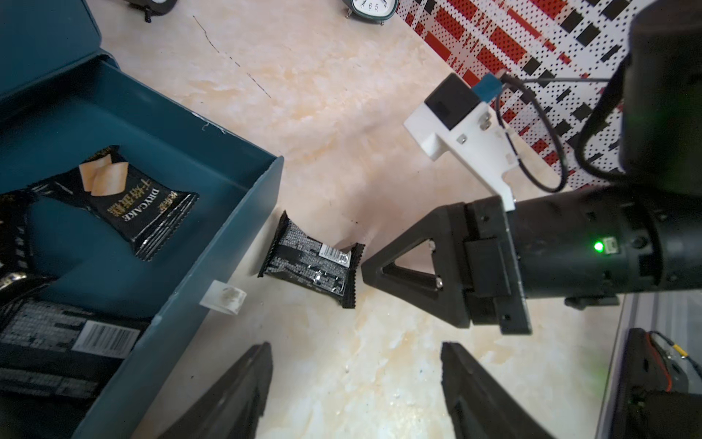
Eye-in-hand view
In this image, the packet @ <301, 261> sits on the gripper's left.
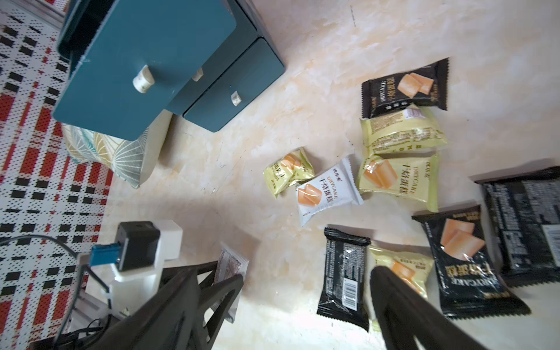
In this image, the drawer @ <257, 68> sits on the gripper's left.
